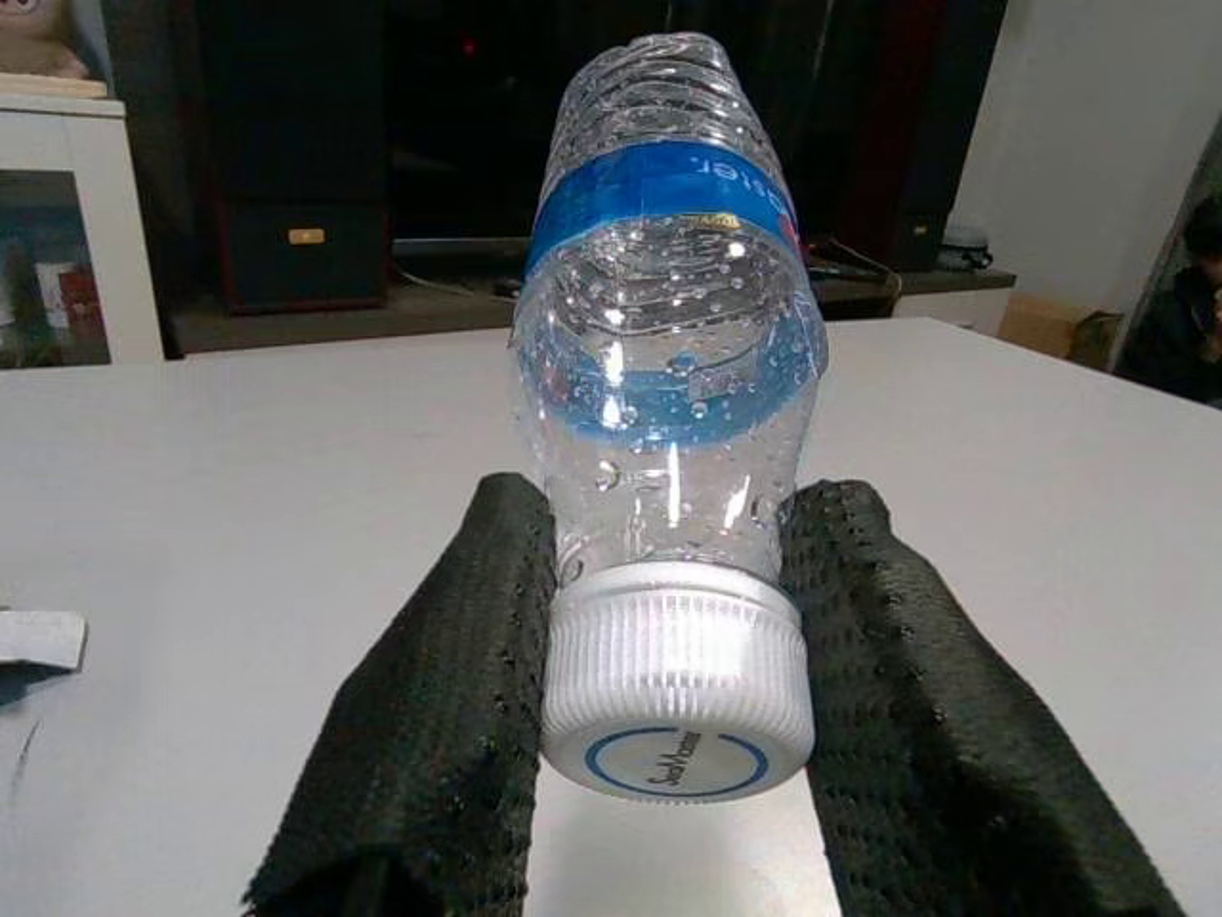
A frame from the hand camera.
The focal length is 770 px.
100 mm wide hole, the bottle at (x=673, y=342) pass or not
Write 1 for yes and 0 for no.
1
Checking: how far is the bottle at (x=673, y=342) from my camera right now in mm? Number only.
112
